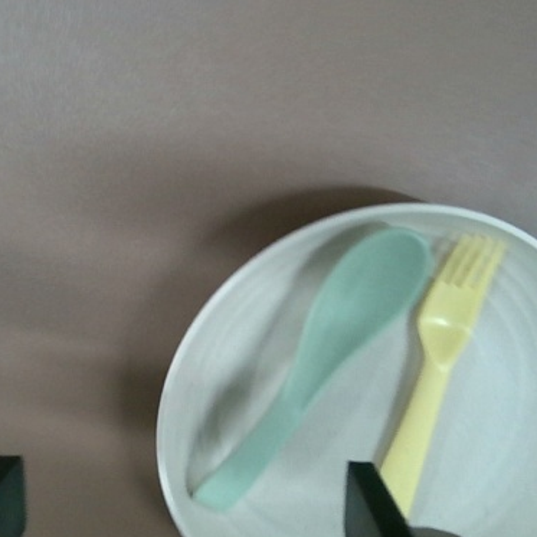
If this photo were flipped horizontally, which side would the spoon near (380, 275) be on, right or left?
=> left
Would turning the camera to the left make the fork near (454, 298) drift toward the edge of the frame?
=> yes
